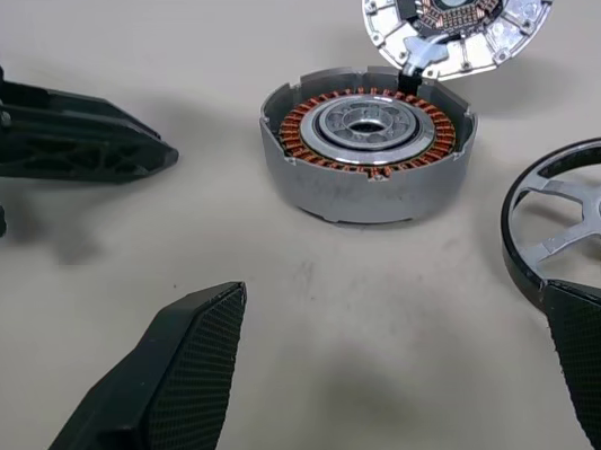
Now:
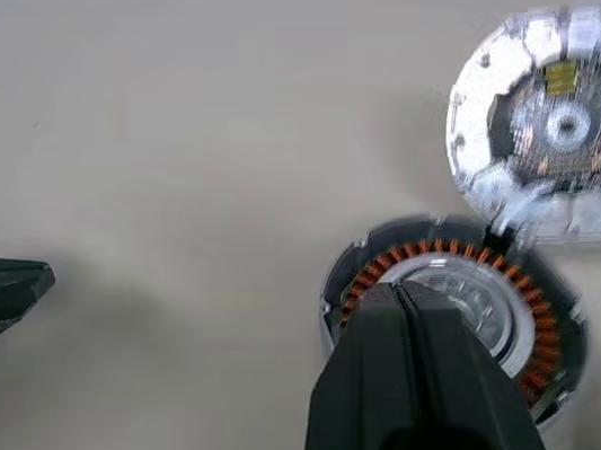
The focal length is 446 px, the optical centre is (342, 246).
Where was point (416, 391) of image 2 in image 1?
on the gripper
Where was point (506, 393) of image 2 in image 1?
on the gripper
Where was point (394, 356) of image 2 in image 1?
on the gripper
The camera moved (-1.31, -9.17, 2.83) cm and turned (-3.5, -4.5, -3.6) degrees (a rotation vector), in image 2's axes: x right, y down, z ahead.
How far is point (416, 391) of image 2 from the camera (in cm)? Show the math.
In image 1: it moves with the camera, so can't triangulate
Depth by eye: about 6.2 cm
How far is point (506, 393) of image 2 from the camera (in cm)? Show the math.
In image 1: it moves with the camera, so can't triangulate
Depth by eye: about 6.2 cm
